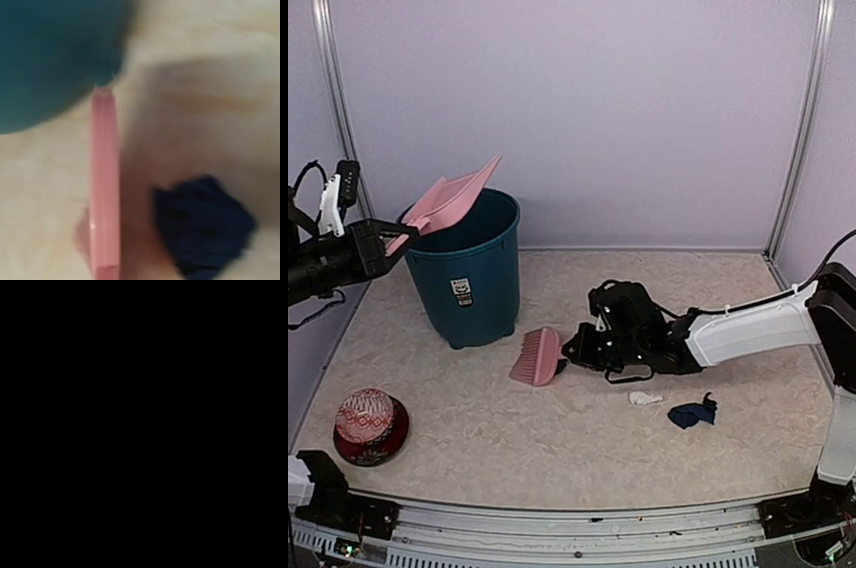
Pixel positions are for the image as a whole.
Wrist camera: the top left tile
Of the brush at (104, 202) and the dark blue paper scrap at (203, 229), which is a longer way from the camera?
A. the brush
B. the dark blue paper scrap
B
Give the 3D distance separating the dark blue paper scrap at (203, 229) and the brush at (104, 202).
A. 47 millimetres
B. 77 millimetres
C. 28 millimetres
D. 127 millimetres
B
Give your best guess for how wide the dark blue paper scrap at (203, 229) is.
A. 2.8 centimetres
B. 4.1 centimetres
B
